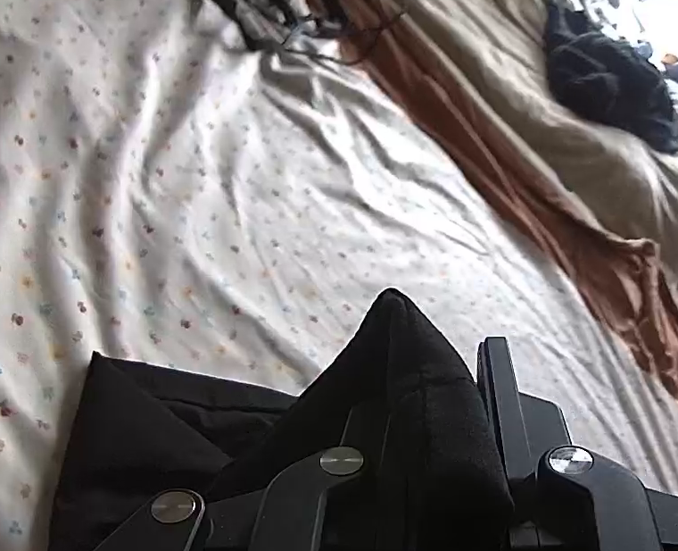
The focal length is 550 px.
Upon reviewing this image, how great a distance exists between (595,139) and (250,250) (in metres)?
0.776

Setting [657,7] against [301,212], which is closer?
[301,212]

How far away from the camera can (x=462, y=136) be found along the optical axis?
29.16 inches

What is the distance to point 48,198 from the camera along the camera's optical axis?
311mm

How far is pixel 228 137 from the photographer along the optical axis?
464 mm

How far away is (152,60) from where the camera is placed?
42.2cm

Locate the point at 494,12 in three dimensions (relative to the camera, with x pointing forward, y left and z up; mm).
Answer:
(1020, -312, 547)

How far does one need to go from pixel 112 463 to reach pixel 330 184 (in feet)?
1.143

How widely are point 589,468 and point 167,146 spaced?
389 mm

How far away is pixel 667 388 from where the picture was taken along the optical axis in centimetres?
87.7

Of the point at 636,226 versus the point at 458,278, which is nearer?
the point at 458,278

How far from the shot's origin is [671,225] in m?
1.100

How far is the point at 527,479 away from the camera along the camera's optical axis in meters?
0.077

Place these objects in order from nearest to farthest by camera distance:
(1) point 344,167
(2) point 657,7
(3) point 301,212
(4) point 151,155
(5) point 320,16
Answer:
(4) point 151,155 < (3) point 301,212 < (1) point 344,167 < (5) point 320,16 < (2) point 657,7

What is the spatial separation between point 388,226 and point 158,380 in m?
0.322

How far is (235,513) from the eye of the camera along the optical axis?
7.8 centimetres

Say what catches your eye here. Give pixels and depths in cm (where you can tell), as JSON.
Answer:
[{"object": "large garment", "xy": [419, 386]}, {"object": "flower-printed bedsheet", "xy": [0, 162], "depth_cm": 28.8}, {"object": "beige duvet", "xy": [473, 11]}]

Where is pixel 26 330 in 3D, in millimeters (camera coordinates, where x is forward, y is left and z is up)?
(267, 174, -34)
